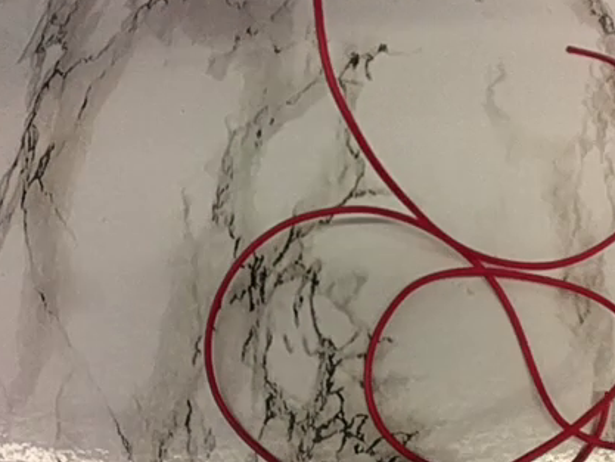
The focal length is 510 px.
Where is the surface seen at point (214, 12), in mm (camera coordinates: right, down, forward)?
(-36, -81, 176)

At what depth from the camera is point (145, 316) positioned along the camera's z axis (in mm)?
138

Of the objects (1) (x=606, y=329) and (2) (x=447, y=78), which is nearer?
(1) (x=606, y=329)

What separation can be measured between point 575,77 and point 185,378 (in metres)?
0.150

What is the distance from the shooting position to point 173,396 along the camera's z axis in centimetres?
12.8

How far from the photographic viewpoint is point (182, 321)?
0.445 ft

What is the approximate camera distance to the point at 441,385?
0.391 feet

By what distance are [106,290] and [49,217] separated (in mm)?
37

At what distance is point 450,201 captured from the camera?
0.136m

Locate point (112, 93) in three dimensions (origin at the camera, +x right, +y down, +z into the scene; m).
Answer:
(-0.070, -0.049, 0.169)

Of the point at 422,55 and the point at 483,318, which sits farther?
the point at 422,55

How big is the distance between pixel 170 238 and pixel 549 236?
10.7 centimetres

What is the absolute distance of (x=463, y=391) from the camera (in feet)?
0.386

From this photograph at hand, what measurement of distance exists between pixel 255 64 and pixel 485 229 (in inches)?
3.59

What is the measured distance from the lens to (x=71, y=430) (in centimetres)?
12.9

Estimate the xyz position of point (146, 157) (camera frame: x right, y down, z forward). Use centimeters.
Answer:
(-5.2, -2.4, 15.7)

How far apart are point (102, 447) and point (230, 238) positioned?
0.070 meters

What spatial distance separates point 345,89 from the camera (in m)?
0.154

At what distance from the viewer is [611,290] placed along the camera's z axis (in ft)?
0.394

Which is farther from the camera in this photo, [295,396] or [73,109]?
[73,109]

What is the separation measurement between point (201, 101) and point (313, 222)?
0.191ft
